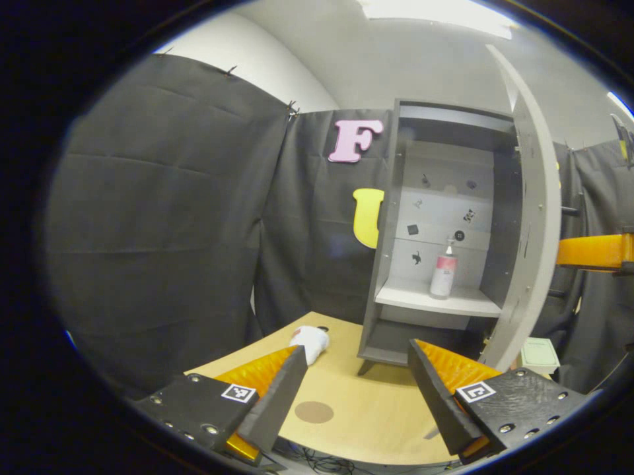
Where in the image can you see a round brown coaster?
(314, 411)

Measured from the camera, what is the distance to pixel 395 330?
2.237ft

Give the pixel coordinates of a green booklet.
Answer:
(539, 352)

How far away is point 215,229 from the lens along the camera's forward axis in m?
1.014

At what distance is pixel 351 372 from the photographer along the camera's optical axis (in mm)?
603

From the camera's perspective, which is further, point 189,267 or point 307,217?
point 307,217

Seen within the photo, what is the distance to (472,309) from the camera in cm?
41.9

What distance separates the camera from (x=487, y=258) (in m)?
0.588

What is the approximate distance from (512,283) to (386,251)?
0.381m

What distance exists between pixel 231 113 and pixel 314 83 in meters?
1.627

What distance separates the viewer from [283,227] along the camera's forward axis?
1203mm

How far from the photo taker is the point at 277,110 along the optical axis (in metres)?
1.260

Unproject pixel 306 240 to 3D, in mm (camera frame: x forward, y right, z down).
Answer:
(1164, -58, 19)

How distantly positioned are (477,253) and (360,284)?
586mm

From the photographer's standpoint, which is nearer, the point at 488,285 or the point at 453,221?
the point at 488,285

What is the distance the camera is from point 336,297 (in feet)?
3.551

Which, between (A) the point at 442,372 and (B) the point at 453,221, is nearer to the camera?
(A) the point at 442,372

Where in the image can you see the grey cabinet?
[397,218]

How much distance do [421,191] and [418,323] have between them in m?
0.612

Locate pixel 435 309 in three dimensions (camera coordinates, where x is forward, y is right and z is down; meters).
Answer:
(0.462, 0.305, 0.219)

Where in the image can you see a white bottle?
[443,271]
